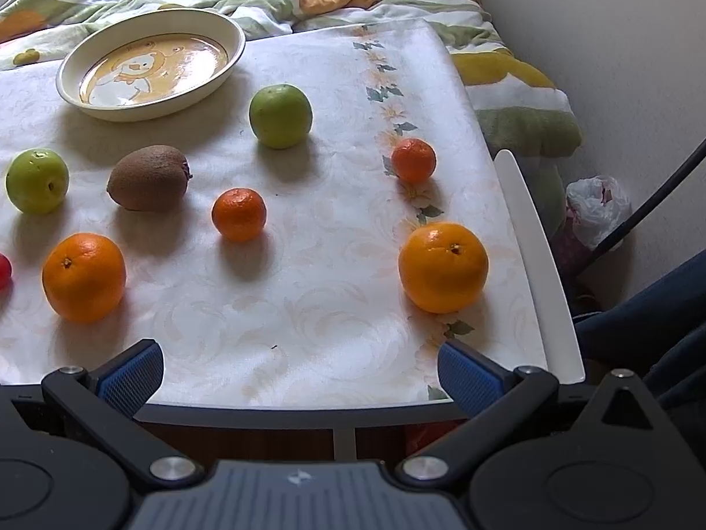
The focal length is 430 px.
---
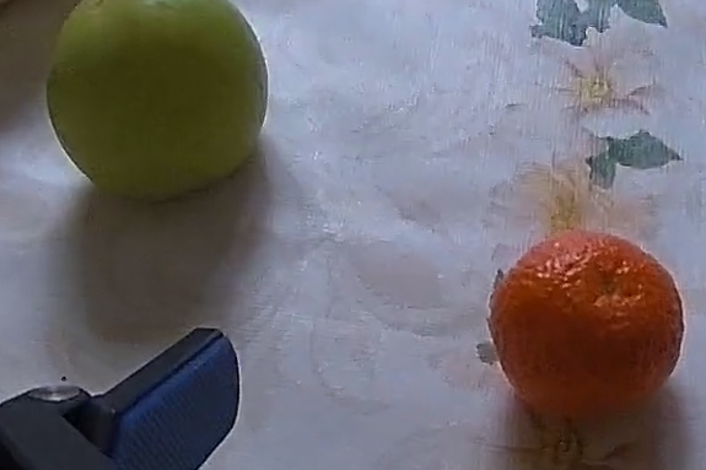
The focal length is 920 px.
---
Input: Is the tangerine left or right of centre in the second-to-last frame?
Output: Left
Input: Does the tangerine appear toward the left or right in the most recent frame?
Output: Right
